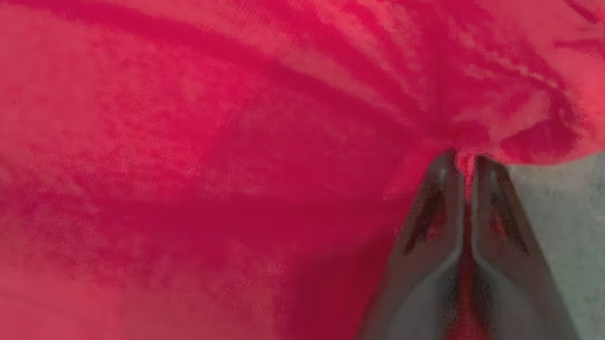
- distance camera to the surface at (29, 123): 121 mm
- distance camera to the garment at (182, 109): 109 mm
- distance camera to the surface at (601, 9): 75 mm
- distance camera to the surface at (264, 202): 110 mm
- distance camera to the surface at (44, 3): 111 mm
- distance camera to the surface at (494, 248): 74 mm
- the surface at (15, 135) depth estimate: 123 mm
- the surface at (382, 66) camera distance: 92 mm
